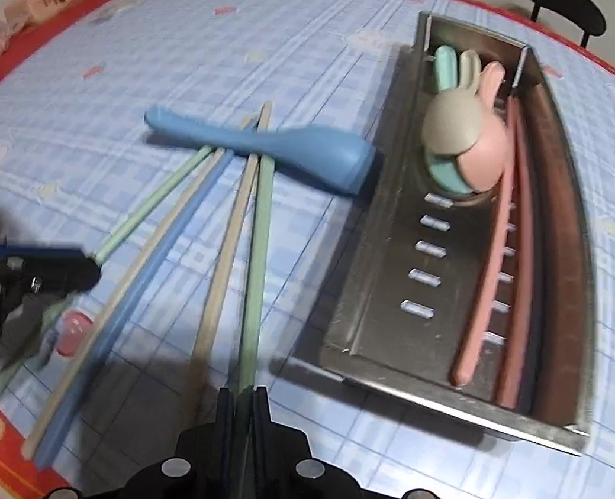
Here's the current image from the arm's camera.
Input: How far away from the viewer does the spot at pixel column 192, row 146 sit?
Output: Approximately 211 millimeters
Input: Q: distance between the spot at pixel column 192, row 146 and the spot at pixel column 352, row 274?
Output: Approximately 146 millimeters
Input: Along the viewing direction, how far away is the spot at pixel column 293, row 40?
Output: Approximately 288 millimeters
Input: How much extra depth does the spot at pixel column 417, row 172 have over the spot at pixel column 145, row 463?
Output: Approximately 77 millimeters
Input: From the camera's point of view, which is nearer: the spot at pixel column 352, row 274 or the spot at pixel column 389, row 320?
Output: The spot at pixel column 352, row 274
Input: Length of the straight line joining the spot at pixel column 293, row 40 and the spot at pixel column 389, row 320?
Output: Approximately 260 millimeters
